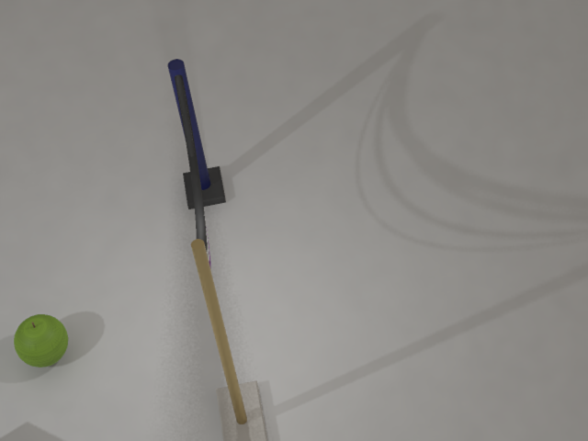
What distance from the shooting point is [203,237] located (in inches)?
49.92

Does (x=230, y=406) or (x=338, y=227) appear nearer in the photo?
(x=230, y=406)

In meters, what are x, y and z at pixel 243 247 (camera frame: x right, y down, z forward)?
(-0.075, 0.041, 1.667)

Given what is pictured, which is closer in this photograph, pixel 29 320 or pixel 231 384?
pixel 231 384

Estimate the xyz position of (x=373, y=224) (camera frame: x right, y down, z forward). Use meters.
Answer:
(0.119, 0.006, 1.673)

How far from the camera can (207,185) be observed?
5.651 ft

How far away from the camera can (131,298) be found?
1626 millimetres

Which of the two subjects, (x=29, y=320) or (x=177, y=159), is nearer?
(x=29, y=320)

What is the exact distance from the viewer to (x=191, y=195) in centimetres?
172.3

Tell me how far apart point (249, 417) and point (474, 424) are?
294mm

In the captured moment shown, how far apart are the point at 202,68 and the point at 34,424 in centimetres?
71.0

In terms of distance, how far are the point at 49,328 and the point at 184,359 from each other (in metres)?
0.190

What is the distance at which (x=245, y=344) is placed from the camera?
1.557 meters

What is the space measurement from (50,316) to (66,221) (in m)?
0.226

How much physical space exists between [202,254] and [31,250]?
1.976 feet

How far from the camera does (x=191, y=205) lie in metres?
1.715

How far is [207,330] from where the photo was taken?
157.8 cm

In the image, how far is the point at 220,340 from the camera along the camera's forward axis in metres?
1.305

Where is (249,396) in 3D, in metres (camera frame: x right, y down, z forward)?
(-0.059, 0.235, 1.486)

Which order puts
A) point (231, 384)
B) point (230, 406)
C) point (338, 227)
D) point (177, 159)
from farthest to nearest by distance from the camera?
point (177, 159)
point (338, 227)
point (230, 406)
point (231, 384)

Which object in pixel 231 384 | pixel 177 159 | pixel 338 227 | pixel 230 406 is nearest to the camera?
pixel 231 384

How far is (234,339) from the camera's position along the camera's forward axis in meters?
1.564

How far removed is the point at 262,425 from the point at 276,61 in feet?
2.348
